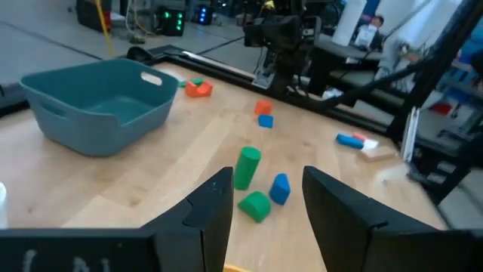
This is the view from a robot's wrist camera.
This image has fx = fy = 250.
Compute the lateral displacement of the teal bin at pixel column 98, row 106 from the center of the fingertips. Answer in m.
0.272 to the left

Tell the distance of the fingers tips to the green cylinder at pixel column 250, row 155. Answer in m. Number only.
0.228

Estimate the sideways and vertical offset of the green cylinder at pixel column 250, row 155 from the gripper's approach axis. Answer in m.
0.001 to the left; 0.082 down

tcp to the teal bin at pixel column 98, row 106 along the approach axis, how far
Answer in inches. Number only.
13.1

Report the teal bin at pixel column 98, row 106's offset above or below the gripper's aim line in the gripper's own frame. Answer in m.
0.039 down

